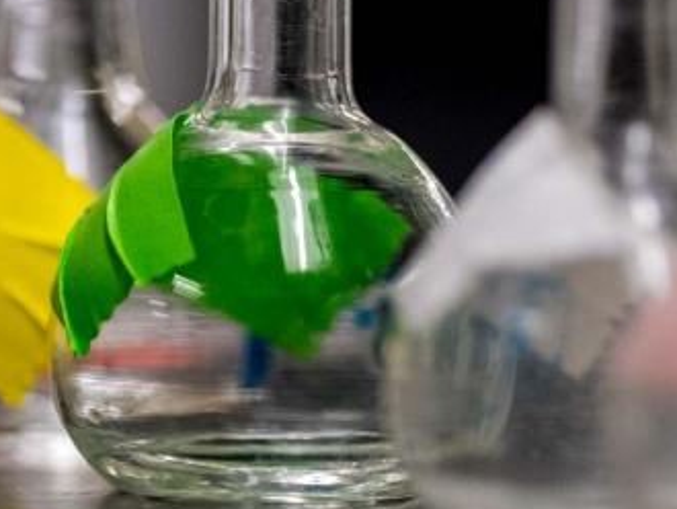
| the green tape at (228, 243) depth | 36.3 cm |
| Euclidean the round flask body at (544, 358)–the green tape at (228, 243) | 5.0 cm |
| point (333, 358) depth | 36.3 cm |
